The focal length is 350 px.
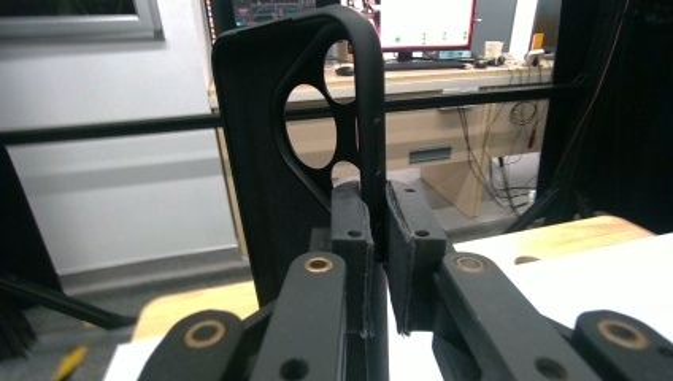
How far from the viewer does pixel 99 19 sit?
1056 millimetres

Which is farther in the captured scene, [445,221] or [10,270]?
[445,221]

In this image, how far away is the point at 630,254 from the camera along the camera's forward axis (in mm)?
491

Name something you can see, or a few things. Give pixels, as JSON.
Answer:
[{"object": "case", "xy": [270, 159]}]

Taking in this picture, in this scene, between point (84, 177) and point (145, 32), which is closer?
point (145, 32)

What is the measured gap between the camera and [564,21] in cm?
119.2

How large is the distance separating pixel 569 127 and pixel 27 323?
6.833ft

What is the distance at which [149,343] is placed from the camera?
37.8cm

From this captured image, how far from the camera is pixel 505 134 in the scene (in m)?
1.659

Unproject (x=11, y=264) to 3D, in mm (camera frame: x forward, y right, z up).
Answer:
(1037, -988, -226)

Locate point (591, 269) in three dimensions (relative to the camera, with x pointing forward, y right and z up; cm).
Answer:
(46.6, 34.7, -10.8)

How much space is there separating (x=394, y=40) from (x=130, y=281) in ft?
5.310

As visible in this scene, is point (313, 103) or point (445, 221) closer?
point (313, 103)

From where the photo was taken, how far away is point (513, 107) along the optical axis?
5.279 ft

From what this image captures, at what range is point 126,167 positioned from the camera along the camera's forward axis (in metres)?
1.262

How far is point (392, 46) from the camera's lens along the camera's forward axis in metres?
1.694

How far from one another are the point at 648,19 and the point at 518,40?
2330 millimetres

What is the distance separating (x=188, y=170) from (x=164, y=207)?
0.183m
